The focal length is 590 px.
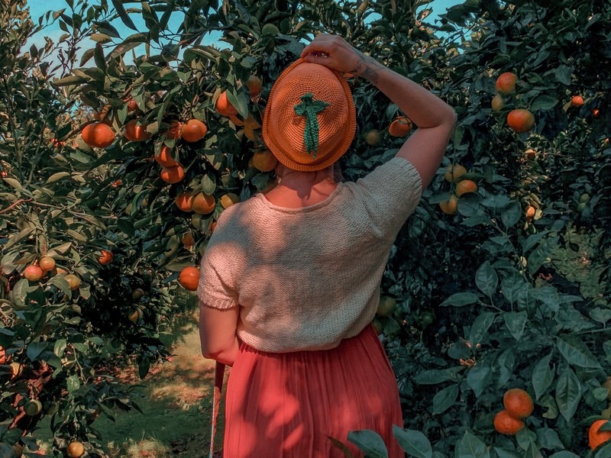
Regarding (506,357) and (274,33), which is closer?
(506,357)

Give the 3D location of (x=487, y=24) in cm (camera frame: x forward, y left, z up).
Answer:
(208, -64, 72)

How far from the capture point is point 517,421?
1.37m

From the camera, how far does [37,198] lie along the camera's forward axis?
2160 millimetres

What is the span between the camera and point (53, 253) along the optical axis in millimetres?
2287

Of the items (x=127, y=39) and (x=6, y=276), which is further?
(x=6, y=276)

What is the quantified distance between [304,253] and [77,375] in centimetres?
185

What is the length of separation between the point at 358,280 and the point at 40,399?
6.13 ft

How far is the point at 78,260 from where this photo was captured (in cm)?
240

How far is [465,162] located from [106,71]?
3.92 feet

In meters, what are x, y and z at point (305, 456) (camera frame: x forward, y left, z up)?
(1.34, 0.00, -0.52)

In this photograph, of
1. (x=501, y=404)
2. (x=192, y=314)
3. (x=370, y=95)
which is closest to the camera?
(x=501, y=404)

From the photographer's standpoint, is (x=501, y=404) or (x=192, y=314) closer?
(x=501, y=404)

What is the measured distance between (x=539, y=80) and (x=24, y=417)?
92.1 inches

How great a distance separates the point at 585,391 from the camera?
1.33 m

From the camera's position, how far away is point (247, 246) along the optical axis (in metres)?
1.29

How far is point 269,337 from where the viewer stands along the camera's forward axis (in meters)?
1.36

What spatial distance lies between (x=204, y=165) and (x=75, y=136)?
2.49m

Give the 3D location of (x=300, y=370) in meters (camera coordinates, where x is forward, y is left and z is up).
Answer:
(1.39, 0.01, -0.33)

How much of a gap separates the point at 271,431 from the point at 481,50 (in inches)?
53.1

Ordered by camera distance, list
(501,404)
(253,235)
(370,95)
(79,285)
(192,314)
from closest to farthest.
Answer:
(253,235) < (501,404) < (370,95) < (79,285) < (192,314)

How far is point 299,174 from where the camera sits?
133 cm

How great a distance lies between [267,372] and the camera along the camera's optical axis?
4.58ft
